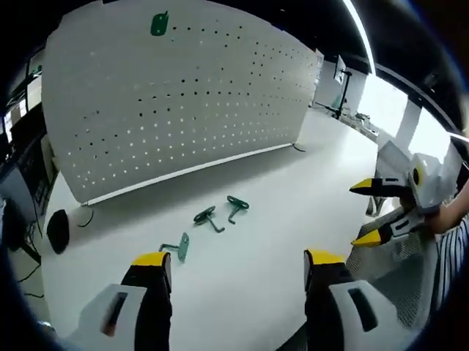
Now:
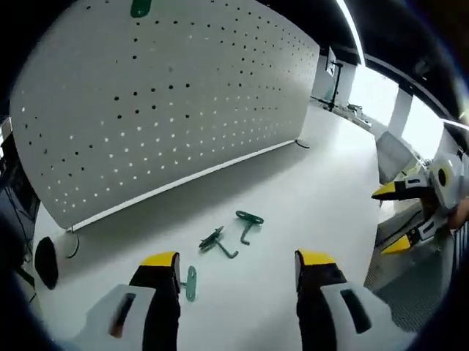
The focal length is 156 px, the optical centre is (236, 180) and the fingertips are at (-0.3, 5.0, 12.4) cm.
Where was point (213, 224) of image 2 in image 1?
[208, 205]
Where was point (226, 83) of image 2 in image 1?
[231, 92]
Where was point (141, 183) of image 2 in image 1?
[153, 169]
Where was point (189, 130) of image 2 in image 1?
[195, 129]
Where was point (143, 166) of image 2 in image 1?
[156, 155]
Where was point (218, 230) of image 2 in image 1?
[210, 209]
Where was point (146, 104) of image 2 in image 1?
[162, 106]
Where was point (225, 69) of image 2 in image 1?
[231, 80]
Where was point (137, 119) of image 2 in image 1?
[154, 117]
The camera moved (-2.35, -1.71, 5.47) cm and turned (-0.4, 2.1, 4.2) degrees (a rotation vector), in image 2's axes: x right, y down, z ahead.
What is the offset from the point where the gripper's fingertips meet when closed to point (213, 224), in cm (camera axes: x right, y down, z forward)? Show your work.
Same point in image 1: (208, 205)
Lens distortion: small
Corrected for the turn = (208, 205) rotated by (0.4, -2.1, -4.2) degrees = (204, 206)
Parallax in y = 206 - 224 = -18 px
Pixels from centre = 206 - 180 = 26 px
Depth = (focal length * move down - pixels from centre * move ahead) / parallax = (156 * (-1.71) - 26 * 5.47) / (-18) = (-266.76 - 142.22) / (-18) = -408.98 / (-18) = 22.7 cm
Right of the camera ≈ -3.3 cm
Down from the camera ≈ 6.8 cm
From the fingertips = (right, down, depth) - fingertips = (-3.3, 6.8, 22.7) - (-0.3, 5.0, 12.4) = (-3.0, 1.8, 10.3) cm
Would the fingertips close on that exact spot? no
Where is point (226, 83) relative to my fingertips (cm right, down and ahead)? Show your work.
Same point in image 1: (231, 92)
Lens distortion: too large to triangulate
Depth by eye ≈ 22.7 cm
Right of the camera ≈ -1.6 cm
Down from the camera ≈ -16.5 cm
From the fingertips = (right, down, depth) - fingertips = (-1.6, -16.5, 22.7) - (-0.3, 5.0, 12.4) = (-1.3, -21.5, 10.3) cm
Would the fingertips close on that exact spot? no
